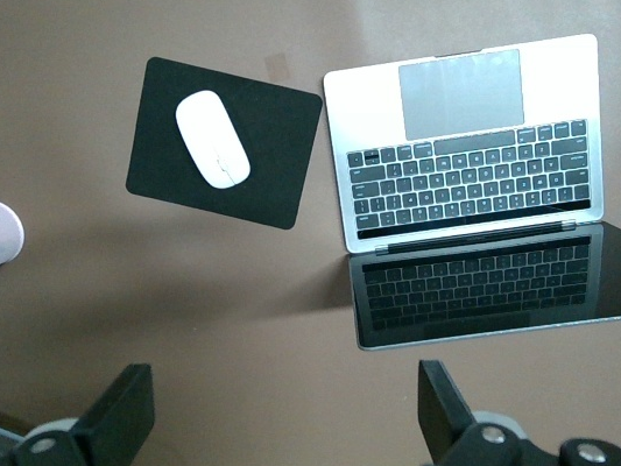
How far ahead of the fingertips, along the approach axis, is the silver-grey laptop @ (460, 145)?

Still 35.9cm.

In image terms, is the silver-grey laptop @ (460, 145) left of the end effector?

no

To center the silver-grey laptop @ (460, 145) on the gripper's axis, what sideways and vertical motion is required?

Move the gripper 17.4cm to the right and 9.6cm up.

